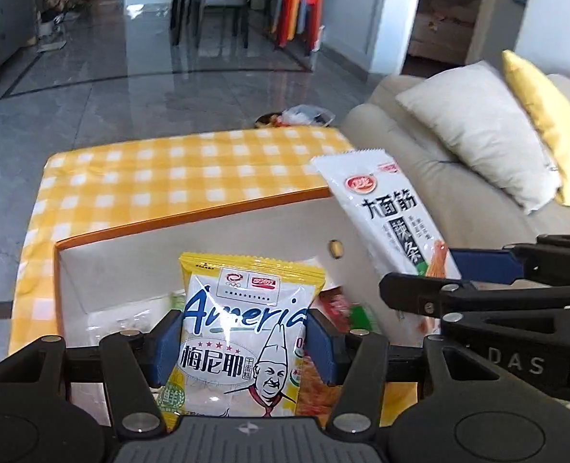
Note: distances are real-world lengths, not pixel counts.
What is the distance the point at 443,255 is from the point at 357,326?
0.184m

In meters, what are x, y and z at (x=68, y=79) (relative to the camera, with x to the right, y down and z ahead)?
(-1.349, -0.982, 1.833)

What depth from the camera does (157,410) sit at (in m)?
0.062

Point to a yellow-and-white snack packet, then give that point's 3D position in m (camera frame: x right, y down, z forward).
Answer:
(247, 345), at (-0.015, 0.046, 0.139)

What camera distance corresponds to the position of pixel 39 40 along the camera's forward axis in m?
2.568

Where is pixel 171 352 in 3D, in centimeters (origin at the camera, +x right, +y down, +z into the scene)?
(-3.9, 4.2, 11.7)

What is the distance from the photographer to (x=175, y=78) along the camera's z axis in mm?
1950

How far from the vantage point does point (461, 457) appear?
0.156 feet

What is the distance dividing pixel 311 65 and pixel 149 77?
116.4 cm

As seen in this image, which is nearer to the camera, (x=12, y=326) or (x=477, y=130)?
(x=12, y=326)

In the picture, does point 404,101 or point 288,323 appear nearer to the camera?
point 288,323

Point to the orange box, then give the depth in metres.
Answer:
(192, 220), 0.323 metres

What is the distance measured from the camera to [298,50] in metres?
2.675

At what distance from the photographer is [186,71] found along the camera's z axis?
2052mm

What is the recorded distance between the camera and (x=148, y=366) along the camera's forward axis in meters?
0.093

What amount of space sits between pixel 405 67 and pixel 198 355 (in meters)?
3.188

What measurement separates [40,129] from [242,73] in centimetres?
127.8

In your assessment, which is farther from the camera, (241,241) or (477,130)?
(477,130)

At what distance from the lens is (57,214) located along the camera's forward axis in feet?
1.447
